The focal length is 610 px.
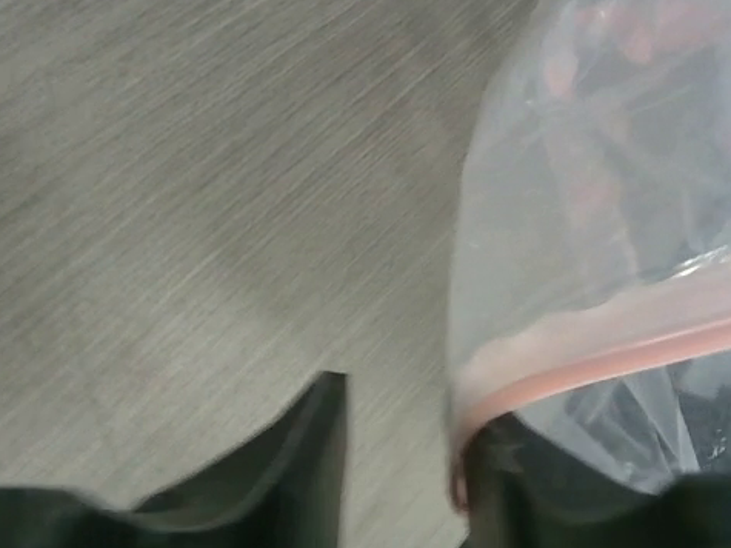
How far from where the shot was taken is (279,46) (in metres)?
0.289

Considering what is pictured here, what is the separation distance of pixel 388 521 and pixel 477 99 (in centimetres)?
27.0

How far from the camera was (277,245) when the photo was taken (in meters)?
0.303

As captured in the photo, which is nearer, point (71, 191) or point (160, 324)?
point (71, 191)

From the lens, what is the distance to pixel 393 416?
14.45 inches

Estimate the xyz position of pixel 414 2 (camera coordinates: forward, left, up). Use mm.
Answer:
(331, -27, 146)

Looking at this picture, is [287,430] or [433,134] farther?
[433,134]

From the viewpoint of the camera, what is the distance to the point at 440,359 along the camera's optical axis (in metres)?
0.385

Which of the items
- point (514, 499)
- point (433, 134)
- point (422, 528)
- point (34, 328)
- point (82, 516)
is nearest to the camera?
point (82, 516)

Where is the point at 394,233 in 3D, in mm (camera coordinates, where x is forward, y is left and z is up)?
(347, -17, 23)

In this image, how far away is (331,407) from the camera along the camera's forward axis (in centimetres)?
11.8

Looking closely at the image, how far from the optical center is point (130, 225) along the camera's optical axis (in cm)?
26.1

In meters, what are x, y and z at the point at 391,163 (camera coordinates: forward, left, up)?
(0.338, -0.015, 0.060)

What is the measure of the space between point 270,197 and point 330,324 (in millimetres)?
76

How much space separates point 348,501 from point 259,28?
25.9cm

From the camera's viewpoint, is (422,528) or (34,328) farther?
(422,528)

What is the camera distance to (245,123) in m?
0.285

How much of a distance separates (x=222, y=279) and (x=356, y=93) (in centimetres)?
11.7

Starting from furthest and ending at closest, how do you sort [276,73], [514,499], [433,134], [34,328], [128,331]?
[433,134] → [276,73] → [128,331] → [34,328] → [514,499]

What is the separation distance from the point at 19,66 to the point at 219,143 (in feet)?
0.256

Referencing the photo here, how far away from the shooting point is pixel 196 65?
0.880 ft

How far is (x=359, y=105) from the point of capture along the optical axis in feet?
1.049

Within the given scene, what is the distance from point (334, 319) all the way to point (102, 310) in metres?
0.117
